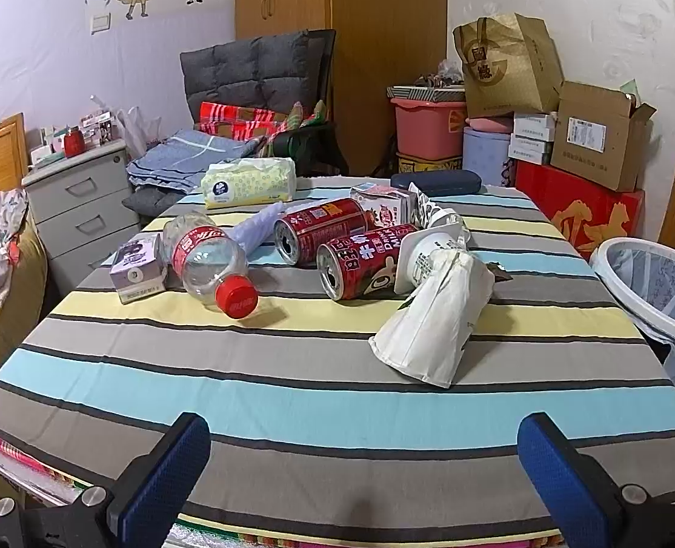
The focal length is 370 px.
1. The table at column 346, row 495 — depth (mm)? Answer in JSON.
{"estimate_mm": 157}
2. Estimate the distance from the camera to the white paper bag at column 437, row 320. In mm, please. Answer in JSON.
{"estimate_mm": 210}
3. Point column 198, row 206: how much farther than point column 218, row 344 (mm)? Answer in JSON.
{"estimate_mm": 281}
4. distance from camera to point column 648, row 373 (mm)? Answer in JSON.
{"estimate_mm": 202}
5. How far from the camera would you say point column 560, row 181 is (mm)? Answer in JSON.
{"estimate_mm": 896}
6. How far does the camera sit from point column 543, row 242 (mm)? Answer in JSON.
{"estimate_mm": 398}
